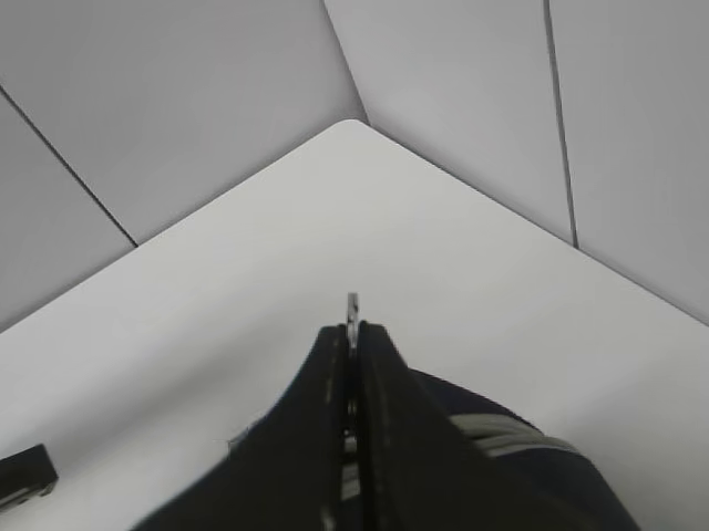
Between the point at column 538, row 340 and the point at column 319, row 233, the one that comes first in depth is the point at column 538, row 340.
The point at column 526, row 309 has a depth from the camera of 41.7 cm.
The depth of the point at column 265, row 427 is 7.8 cm.
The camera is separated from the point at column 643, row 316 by 37.7 cm.
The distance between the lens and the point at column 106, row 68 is 58.6 cm.
